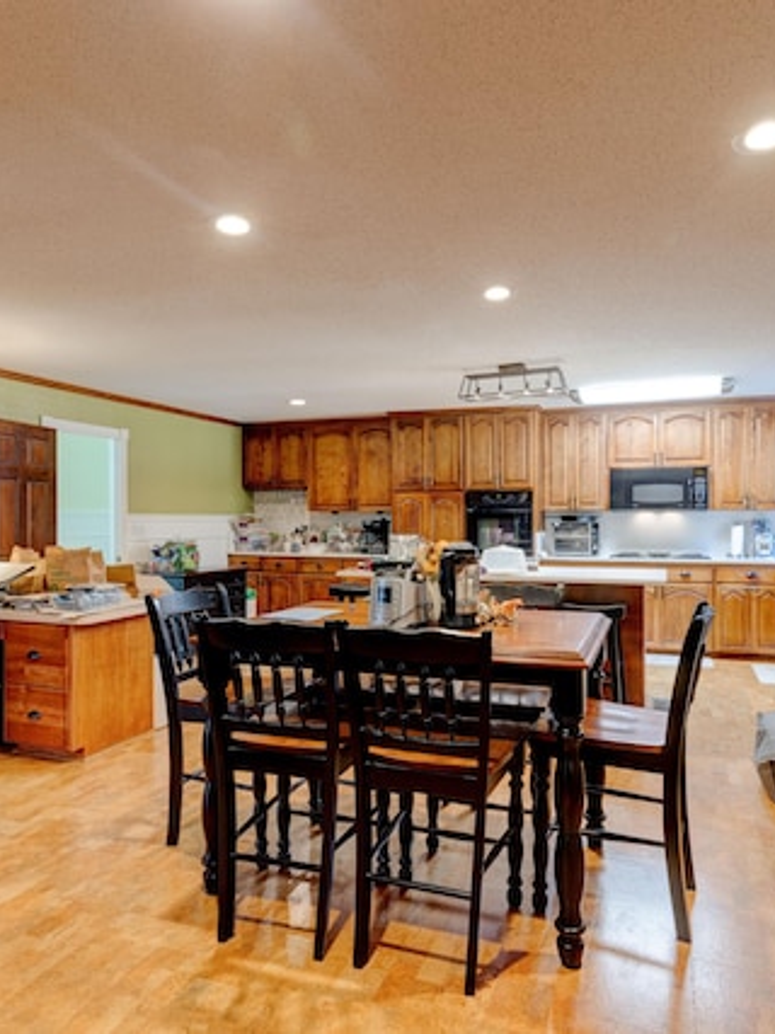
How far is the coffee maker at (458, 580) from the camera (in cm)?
254.9
